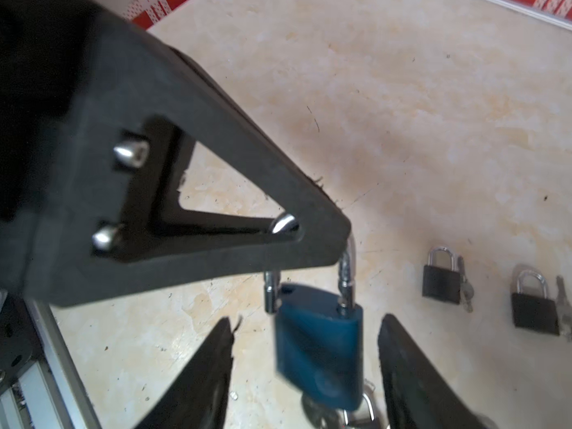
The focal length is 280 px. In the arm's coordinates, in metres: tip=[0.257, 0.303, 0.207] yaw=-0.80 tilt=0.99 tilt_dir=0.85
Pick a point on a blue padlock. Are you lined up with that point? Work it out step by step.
Blue padlock: pixel (318, 318)
Spot straight below the gripper: (300, 336)
Offset right in the image ~ 0.007 m
Offset up in the image ~ 0.004 m
Image right, in the arm's axes = (cos(yaw), sin(yaw)) = (cos(-0.80), sin(-0.80)) = (0.697, -0.717)
Image up, in the arm's axes = (-sin(yaw), cos(yaw)) = (0.717, 0.697)
Move = offset right * image right + offset up * image up = 0.007 * (0.697, -0.717) + 0.004 * (0.717, 0.697) = (0.008, -0.002) m
New position = tip + move = (0.257, 0.303) + (0.008, -0.002) = (0.265, 0.301) m
Length of the move = sqrt(0.008**2 + (-0.002)**2) = 0.008 m
Lined up (within 0.02 m)? 0.008 < 0.02, so yes
